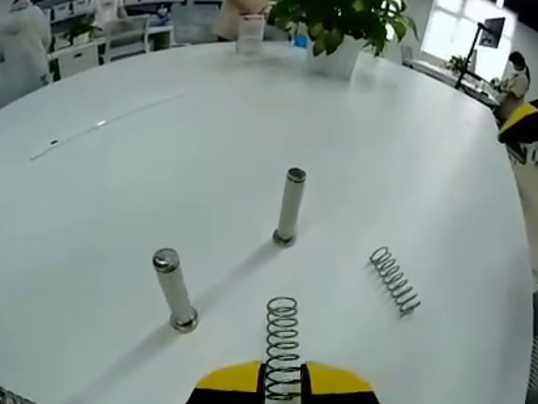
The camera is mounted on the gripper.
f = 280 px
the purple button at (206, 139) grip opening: Can't see any purple button
